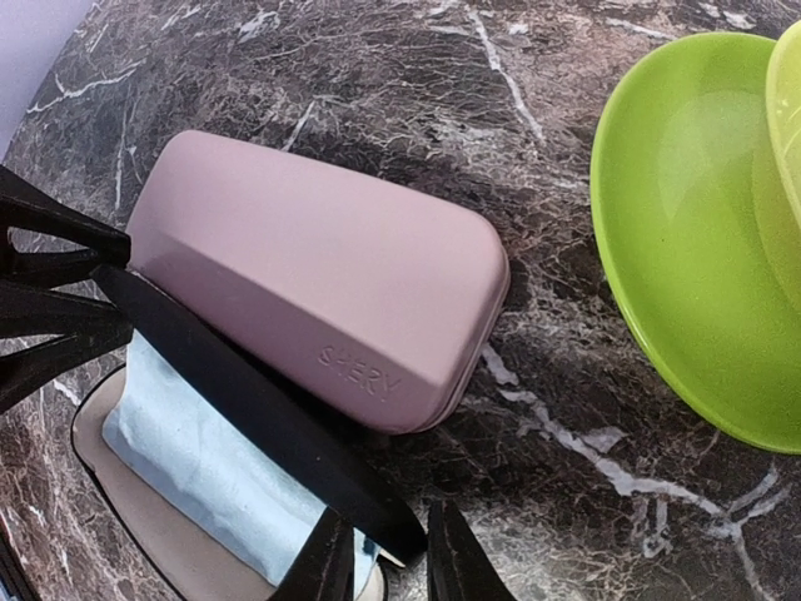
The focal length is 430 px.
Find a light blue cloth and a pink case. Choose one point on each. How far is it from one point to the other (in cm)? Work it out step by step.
Light blue cloth: at (170, 437), depth ≈ 15.7 cm
Pink case: at (363, 284), depth ≈ 12.3 cm
Gap in the image plane ≈ 10.4 cm
Depth gap = 15.7 - 12.3 = 3.4 cm
Total distance = sqrt(gap in the image plane^2 + depth gap^2) = sqrt(10.4^2 + 3.4^2) = 10.9 cm
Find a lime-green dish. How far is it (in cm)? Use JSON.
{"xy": [693, 222], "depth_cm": 11.7}
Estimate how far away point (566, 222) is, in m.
0.137
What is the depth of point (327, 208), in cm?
13.3
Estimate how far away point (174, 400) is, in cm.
15.7
